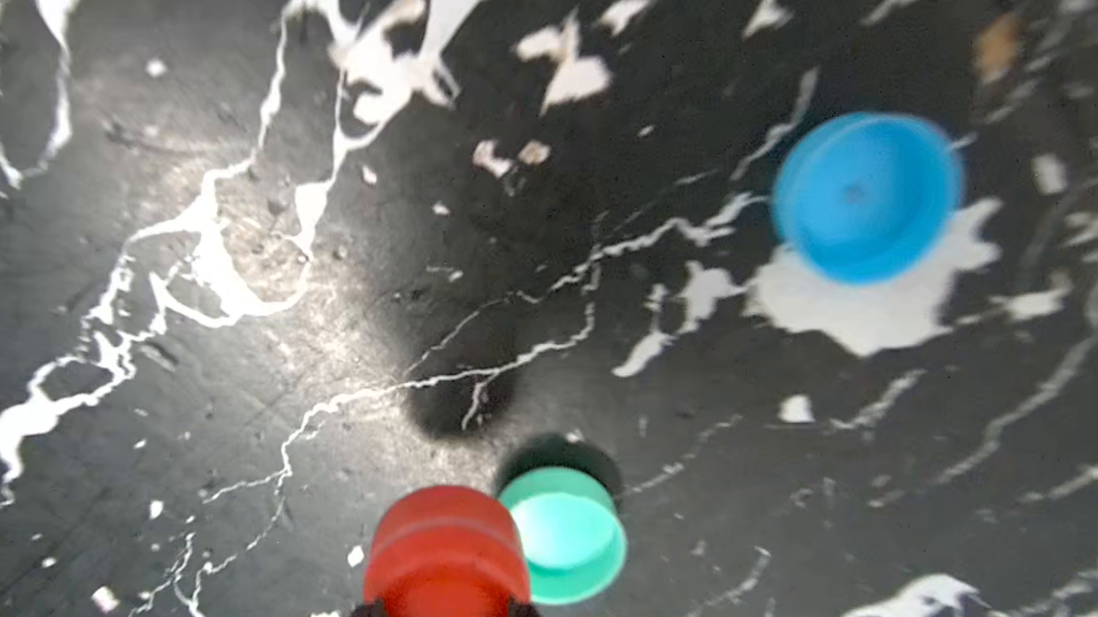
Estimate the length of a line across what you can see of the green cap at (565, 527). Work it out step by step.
True span ≈ 2.8 cm
Edges: (545, 467), (589, 596)
Span in the image = √((589 − 545)² + (596 − 467)²) = 136 px
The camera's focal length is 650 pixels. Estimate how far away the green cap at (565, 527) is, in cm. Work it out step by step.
Depth = focal length × true span ÷ span in the image = 650 × 2.8 ÷ 136 = 13.4 cm
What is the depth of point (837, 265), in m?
0.112
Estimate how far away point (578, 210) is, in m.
0.115
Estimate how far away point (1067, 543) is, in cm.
13.5
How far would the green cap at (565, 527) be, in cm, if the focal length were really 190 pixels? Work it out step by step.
Depth = focal length × true span ÷ span in the image = 190 × 2.8 ÷ 136 = 3.9 cm
